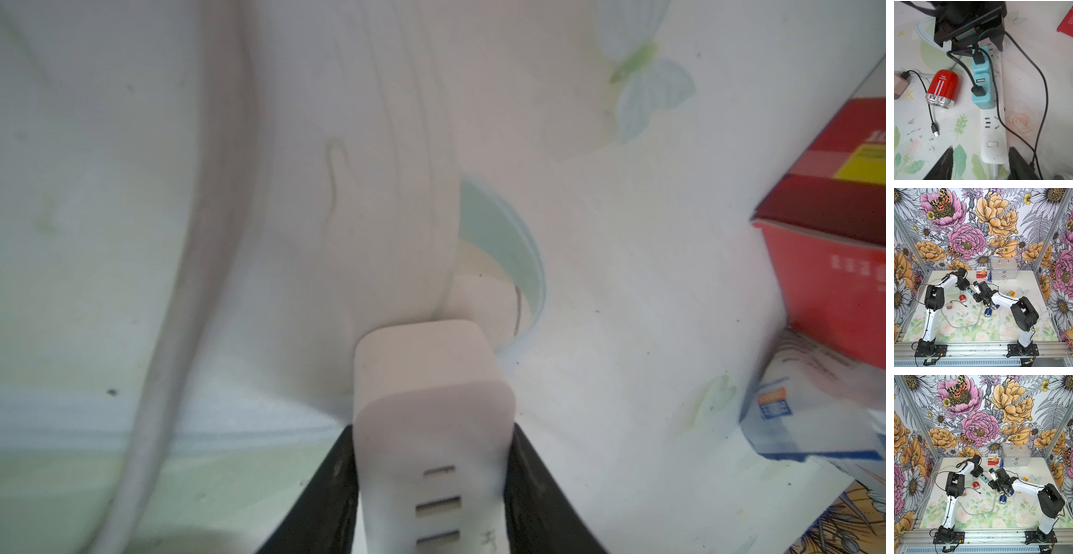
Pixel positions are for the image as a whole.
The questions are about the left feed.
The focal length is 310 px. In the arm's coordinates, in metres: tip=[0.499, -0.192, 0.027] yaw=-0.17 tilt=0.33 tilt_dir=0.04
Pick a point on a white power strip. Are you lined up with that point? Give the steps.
White power strip: at (432, 374)
Where the gripper would land: (433, 443)
Gap right in the picture: about -0.004 m
Gap up in the picture: about 0.034 m
Picture right, in the arm's axes = (cos(yaw), sin(yaw)) = (cos(-0.17), sin(-0.17)) = (0.986, -0.169)
Picture up, in the arm's axes = (-sin(yaw), cos(yaw)) = (0.169, 0.986)
Move = gap right * picture right + gap up * picture up = -0.004 * (0.986, -0.169) + 0.034 * (0.169, 0.986) = (0.002, 0.034) m
New position = tip + move = (0.499, -0.192) + (0.002, 0.034) = (0.501, -0.158) m
Length of the move = sqrt(0.002^2 + 0.034^2) = 0.034 m
Lined up (within 0.02 m)? 0.034 >= 0.02, so no
